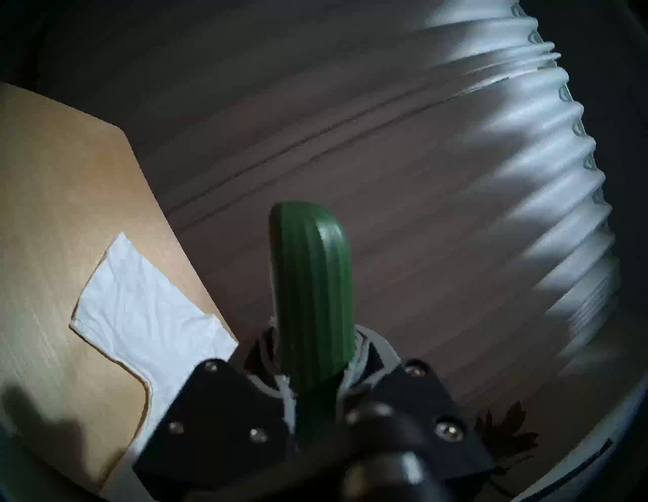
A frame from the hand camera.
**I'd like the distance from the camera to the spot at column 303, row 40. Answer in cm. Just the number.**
89.6

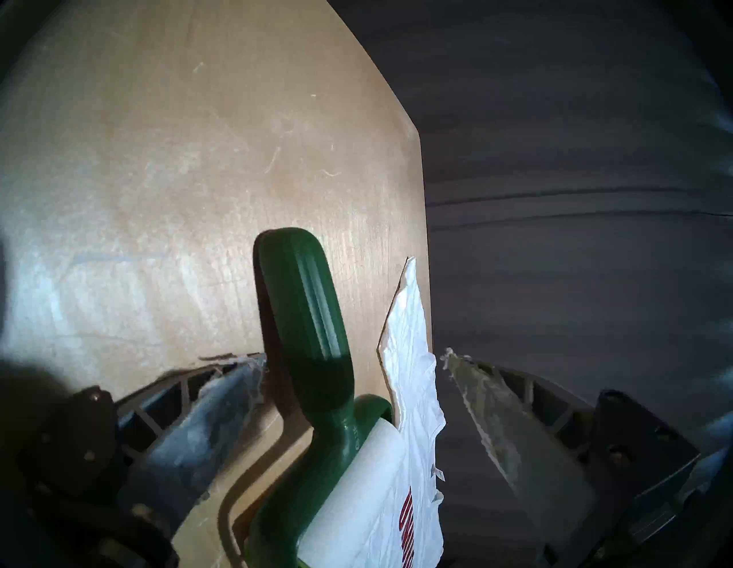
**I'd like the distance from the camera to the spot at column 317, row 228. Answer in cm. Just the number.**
16.7

